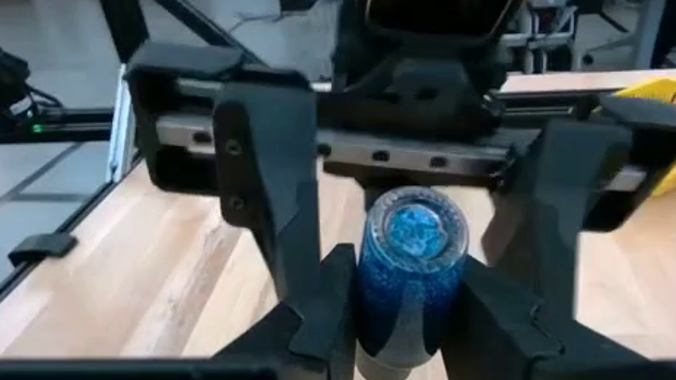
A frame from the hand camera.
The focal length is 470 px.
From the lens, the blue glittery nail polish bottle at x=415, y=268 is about 74 mm away.
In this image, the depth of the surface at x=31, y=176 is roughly 2480 mm.
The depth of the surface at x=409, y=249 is 76 mm.
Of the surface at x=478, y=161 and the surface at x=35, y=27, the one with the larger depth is the surface at x=35, y=27.
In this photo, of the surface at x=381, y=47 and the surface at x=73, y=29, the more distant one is the surface at x=73, y=29.
